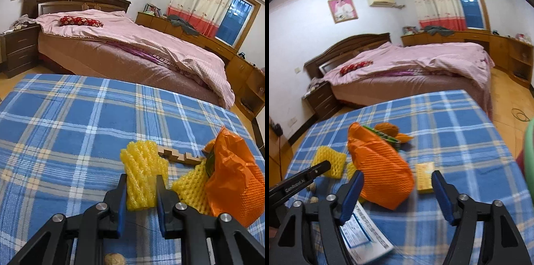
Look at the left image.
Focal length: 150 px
In camera coordinates, the bed at x=133, y=42 has a depth of 80 cm.
Between pixel x=102, y=233 and the blue plaid table at x=49, y=150, the nearer to the camera turns out to be pixel x=102, y=233.
The estimated depth of pixel x=164, y=42 from the camera is 115 cm.
